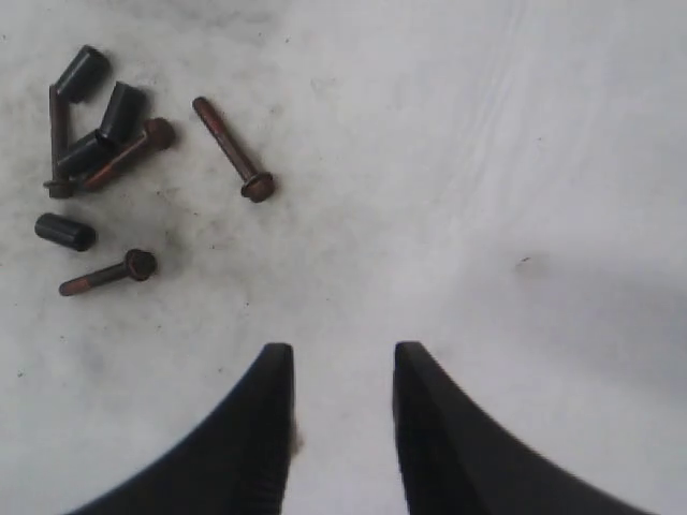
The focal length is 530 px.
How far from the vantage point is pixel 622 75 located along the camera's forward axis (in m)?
0.26

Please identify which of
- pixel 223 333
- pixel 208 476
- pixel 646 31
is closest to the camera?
pixel 208 476

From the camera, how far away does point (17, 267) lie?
37.3cm

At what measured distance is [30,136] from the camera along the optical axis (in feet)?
1.20

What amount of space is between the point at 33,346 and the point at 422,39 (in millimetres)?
328

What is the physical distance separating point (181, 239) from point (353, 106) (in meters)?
0.14

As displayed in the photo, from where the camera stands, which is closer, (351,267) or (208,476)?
(208,476)

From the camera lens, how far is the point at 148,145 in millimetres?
325

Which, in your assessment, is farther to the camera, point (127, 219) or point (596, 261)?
point (127, 219)

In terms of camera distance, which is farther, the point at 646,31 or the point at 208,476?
the point at 646,31

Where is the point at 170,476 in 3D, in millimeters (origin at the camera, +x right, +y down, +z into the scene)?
(-22, 31, 68)

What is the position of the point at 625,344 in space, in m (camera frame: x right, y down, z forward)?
(0.138, 0.055, 0.261)

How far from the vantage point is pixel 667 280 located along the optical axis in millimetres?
255

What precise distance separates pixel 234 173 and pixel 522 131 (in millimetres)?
166

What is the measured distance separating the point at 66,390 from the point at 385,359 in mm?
227

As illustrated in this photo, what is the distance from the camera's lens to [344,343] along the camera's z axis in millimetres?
304

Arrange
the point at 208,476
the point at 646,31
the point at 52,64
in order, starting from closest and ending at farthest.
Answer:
the point at 208,476
the point at 646,31
the point at 52,64

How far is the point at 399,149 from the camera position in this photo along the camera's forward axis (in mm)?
291

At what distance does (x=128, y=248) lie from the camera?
1.133 feet

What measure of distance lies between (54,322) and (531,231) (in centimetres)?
31.5

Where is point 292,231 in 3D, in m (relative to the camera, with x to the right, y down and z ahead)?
(-0.030, -0.001, 0.311)

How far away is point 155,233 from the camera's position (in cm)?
33.9

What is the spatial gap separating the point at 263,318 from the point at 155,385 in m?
0.09
